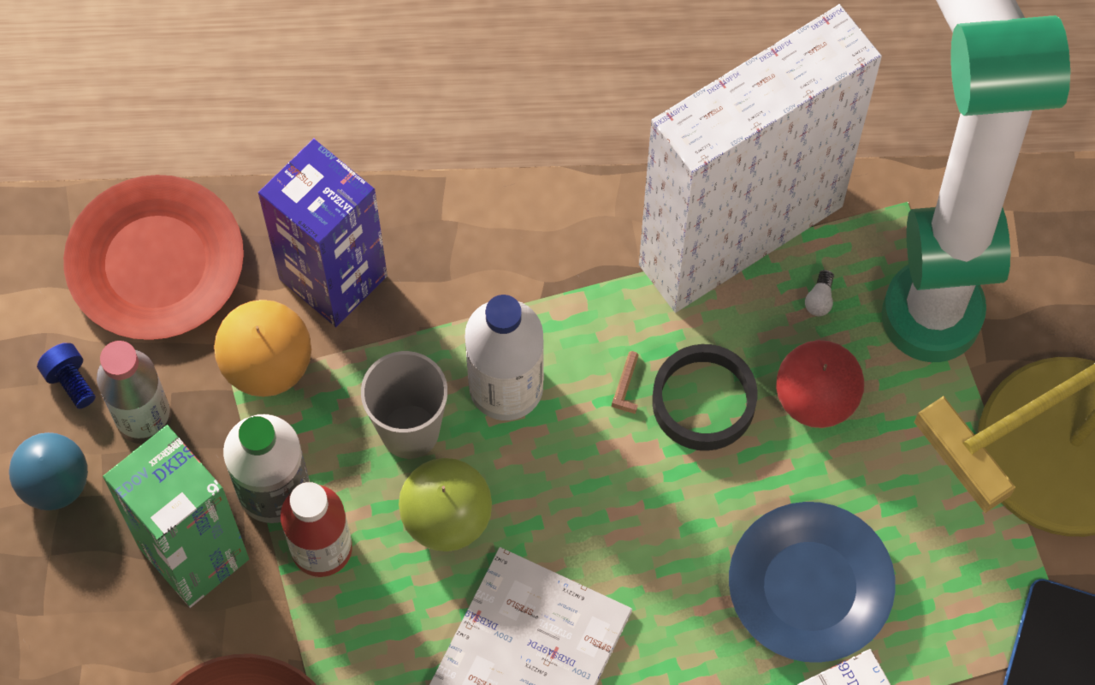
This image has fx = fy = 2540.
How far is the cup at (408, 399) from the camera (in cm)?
229.1
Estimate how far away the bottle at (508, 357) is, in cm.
213.9
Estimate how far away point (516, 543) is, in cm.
219.4
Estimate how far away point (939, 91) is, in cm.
308.5
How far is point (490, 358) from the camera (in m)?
2.119
